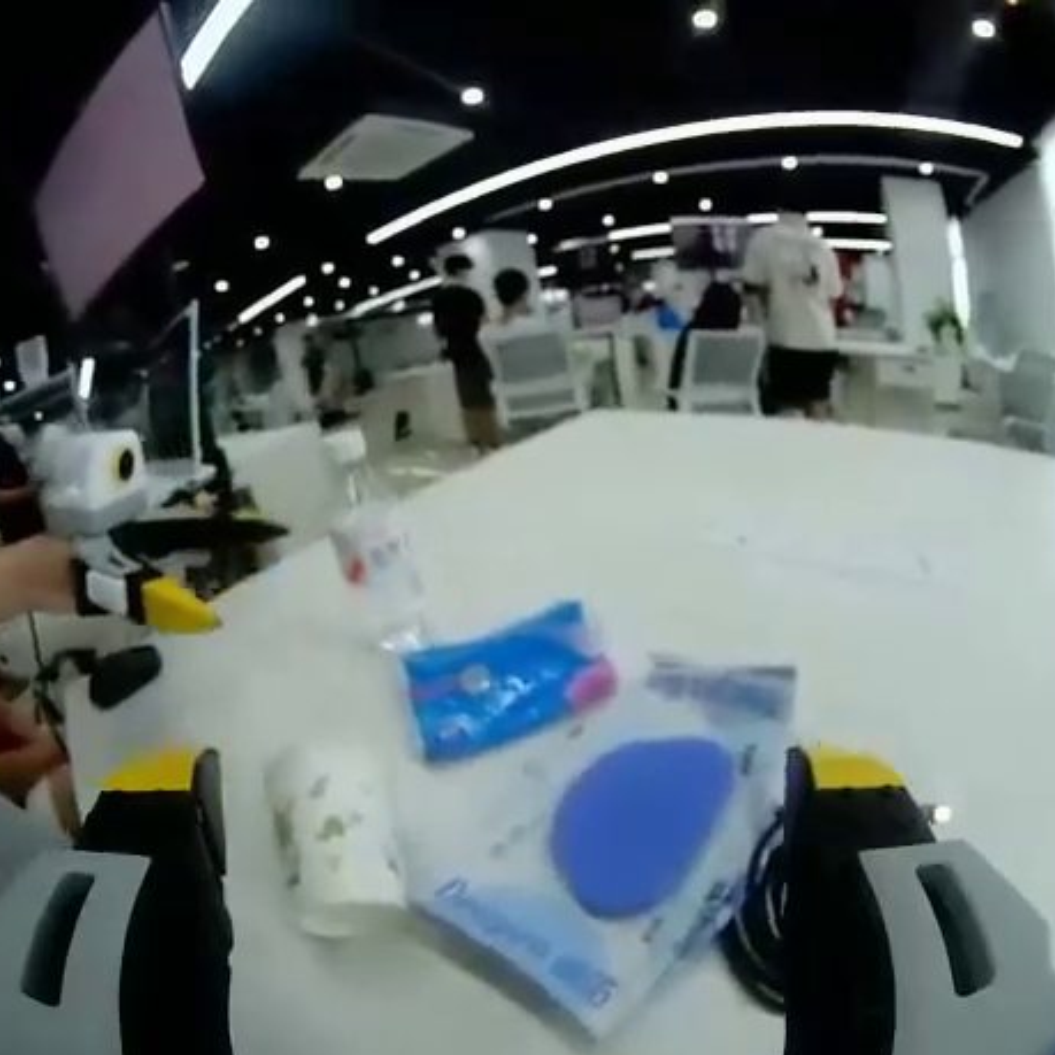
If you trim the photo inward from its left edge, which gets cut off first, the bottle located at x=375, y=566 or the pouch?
The bottle
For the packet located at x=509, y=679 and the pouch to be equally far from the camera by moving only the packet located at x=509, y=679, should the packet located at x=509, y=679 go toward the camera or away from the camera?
Toward the camera
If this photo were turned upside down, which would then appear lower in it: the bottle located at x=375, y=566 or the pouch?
The bottle
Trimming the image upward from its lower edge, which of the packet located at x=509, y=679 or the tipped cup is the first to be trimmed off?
The tipped cup
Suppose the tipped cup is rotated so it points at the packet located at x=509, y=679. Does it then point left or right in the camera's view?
Right
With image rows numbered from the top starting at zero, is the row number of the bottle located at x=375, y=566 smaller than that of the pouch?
Yes
